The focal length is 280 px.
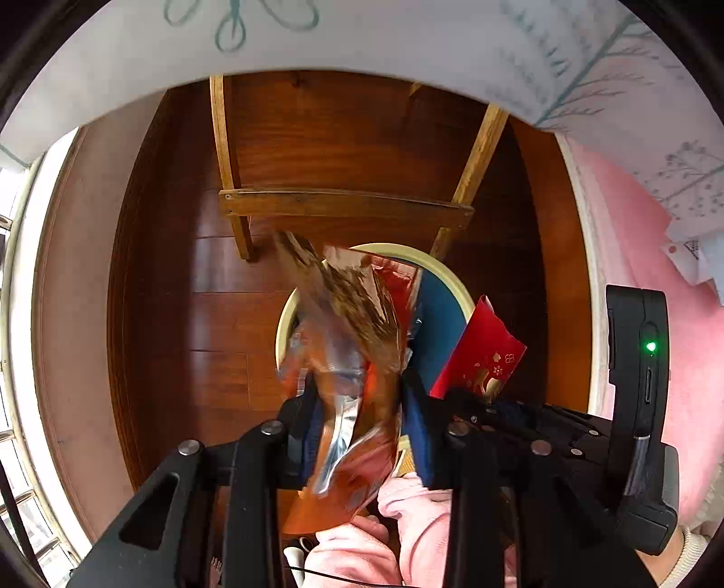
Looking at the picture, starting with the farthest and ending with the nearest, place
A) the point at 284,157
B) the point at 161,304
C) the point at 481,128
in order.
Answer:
1. the point at 284,157
2. the point at 161,304
3. the point at 481,128

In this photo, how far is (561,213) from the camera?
0.387 meters

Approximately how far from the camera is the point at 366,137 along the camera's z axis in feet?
1.993

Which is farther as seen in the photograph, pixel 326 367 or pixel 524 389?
pixel 524 389

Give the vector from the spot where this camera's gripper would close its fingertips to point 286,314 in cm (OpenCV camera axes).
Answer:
(-7.9, -2.6, 15.9)

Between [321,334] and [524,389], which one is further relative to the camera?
[524,389]

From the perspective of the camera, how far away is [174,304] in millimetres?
514

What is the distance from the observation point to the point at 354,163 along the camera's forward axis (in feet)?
1.956

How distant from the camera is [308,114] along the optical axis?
59.2cm

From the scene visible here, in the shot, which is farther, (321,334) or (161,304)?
(161,304)

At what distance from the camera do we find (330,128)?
23.49 inches

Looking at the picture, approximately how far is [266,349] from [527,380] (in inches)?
24.55

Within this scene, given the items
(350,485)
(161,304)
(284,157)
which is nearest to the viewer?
(350,485)

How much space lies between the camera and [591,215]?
12.28 inches

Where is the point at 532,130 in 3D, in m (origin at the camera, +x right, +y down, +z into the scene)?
(0.360, -0.368, 0.412)

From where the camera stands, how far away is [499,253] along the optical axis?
0.611 m

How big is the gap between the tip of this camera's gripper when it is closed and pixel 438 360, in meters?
0.295

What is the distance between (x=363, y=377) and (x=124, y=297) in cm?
64.0

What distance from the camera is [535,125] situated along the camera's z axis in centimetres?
6.7

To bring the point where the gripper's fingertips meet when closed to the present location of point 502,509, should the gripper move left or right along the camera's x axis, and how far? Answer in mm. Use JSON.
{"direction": "right", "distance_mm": 33}

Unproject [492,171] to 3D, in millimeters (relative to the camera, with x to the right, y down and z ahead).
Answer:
(359, -369, 637)

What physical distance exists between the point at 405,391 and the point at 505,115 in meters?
0.398

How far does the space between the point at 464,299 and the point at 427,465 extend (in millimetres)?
284

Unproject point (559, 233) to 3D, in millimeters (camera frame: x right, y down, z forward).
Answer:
(362, -132, 401)

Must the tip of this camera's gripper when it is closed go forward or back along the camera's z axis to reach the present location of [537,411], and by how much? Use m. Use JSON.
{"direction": "forward", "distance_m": 0.019}

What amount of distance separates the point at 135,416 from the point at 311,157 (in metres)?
0.754
